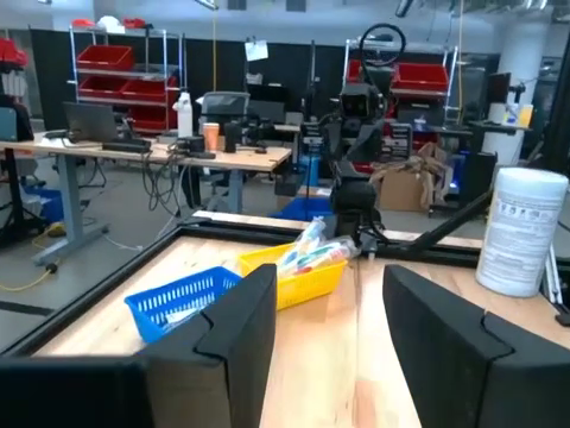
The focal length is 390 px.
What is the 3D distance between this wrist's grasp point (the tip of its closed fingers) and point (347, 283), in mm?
591

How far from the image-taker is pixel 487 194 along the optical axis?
0.724 meters

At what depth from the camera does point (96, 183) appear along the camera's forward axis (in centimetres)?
441.1

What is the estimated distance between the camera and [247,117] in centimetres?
257.4

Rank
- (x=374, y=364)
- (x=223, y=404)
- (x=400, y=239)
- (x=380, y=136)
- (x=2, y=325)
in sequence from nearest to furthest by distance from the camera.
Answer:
(x=223, y=404) < (x=374, y=364) < (x=380, y=136) < (x=400, y=239) < (x=2, y=325)

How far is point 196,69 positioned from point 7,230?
2798 mm

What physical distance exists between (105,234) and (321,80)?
2.814m

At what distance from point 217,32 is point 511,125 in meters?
3.380

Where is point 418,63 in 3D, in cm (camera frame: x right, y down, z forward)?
(143.2, -160.8, 406.9)

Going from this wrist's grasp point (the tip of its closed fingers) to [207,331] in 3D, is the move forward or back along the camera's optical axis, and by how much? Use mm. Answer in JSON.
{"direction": "back", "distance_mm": 41}

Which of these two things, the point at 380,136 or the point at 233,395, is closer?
the point at 233,395

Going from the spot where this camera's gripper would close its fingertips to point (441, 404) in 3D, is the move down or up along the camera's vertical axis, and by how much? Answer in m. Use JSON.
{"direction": "down", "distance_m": 0.017}

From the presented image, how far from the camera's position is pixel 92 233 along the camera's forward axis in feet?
9.854

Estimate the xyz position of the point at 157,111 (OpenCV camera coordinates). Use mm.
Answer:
(-1466, -1180, 4473)

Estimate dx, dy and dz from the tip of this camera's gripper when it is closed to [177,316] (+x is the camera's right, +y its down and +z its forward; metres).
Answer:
(-0.161, 0.121, 0.423)

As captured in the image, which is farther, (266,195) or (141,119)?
(141,119)

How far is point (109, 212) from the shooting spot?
3528mm

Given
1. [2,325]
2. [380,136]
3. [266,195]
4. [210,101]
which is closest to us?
[380,136]

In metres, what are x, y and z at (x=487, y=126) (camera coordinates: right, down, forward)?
(1.822, -0.785, 3.389)

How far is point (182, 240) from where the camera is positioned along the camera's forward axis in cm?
83.4

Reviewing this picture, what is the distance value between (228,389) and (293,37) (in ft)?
16.311

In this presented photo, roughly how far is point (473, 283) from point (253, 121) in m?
2.121

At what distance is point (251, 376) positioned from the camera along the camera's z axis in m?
0.076

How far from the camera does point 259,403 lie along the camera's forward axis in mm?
86

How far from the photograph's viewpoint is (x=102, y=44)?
14.926 feet

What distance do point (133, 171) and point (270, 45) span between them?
2.360 m
